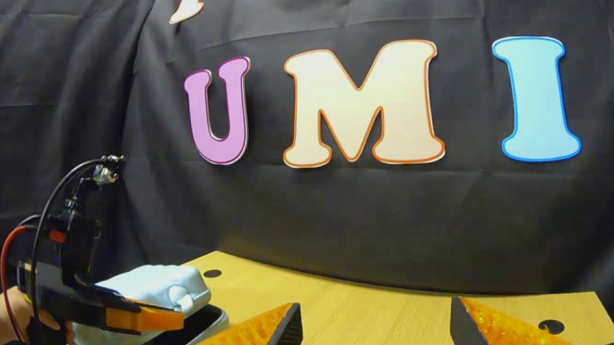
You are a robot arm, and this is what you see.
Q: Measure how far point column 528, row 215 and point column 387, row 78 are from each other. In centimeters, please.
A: The distance separating point column 528, row 215 and point column 387, row 78 is roughly 45.7cm.
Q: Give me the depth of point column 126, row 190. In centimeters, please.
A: Relative to the camera, point column 126, row 190 sits at a depth of 108.3cm.
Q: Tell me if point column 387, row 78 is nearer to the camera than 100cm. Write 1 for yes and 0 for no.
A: 1
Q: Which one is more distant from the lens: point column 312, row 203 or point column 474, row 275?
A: Comparing point column 312, row 203 with point column 474, row 275, the object at greater depth is point column 312, row 203.
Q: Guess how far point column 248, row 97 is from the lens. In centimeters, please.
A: In this image, the depth of point column 248, row 97 is roughly 76.4cm.
